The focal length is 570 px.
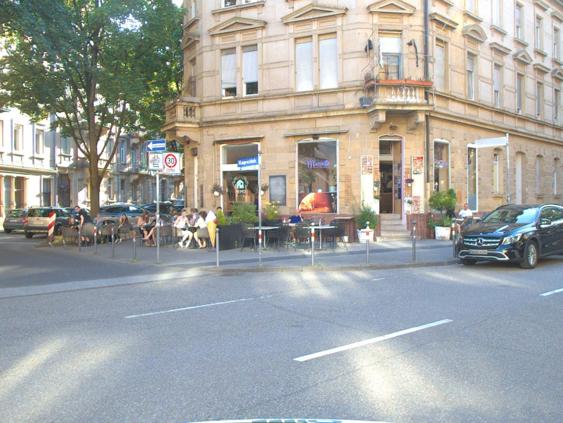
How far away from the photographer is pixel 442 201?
69.7 feet

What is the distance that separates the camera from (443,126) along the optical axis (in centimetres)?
2314

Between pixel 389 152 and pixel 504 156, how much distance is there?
571 cm

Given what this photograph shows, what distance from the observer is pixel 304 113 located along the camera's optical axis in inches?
872

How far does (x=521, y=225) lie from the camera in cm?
1404

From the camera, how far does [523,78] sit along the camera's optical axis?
29855 millimetres

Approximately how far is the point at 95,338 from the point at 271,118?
16904mm

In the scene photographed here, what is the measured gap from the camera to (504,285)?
10.7m

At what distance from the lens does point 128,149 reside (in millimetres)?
57901

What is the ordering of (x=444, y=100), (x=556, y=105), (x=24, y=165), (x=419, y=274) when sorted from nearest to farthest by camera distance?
(x=419, y=274)
(x=444, y=100)
(x=556, y=105)
(x=24, y=165)

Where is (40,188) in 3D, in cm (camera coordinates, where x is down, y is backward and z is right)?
(-163, -4150, -1779)

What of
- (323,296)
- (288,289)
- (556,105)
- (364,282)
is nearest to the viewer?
(323,296)

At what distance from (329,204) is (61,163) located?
2968cm

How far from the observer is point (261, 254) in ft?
58.0

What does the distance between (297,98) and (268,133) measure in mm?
1791

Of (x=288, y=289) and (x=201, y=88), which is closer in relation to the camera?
(x=288, y=289)

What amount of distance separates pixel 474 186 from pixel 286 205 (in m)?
9.00

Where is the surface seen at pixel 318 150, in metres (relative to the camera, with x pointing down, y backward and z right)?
(-2.64, -25.91, 1.70)

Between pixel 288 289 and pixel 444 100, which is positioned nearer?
pixel 288 289

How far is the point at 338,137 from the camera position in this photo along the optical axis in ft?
71.6

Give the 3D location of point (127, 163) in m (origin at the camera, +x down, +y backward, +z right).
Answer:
(-4.72, -57.65, -15.69)

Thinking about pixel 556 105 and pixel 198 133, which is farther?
pixel 556 105

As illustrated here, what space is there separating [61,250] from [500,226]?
15.5 m
